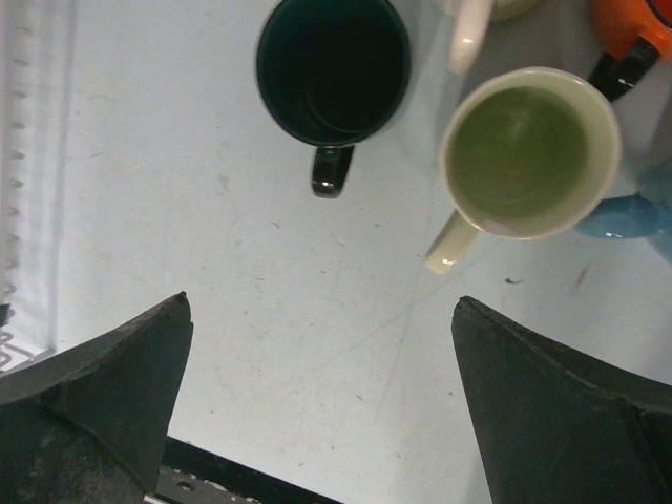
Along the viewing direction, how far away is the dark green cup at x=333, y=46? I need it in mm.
319

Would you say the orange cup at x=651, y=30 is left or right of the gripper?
right

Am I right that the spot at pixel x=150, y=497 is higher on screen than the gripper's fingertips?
no

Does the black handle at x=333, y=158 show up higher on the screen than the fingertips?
yes

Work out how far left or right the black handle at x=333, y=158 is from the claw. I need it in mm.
right by 6

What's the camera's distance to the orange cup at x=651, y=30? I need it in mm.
218

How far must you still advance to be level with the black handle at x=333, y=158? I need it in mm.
136

